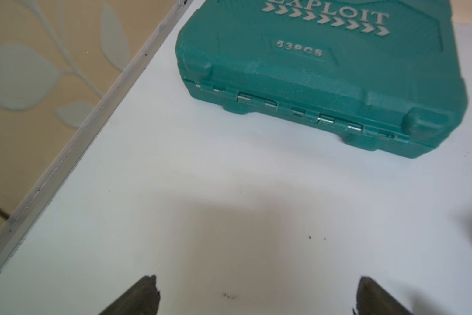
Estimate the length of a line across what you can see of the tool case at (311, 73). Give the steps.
Real size ≈ 23.3 cm
Endpoints: (180, 73), (460, 73)
Size in the image = 460 - 180 = 280 px
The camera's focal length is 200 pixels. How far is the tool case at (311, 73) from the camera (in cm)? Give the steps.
Depth = focal length · real size / size in the image = 200 · 23.3 / 280 = 16.6 cm
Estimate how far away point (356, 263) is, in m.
0.152
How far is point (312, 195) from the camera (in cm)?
17.4
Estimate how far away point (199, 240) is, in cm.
15.8
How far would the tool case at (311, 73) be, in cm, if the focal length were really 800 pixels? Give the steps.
Depth = focal length · real size / size in the image = 800 · 23.3 / 280 = 66.6 cm
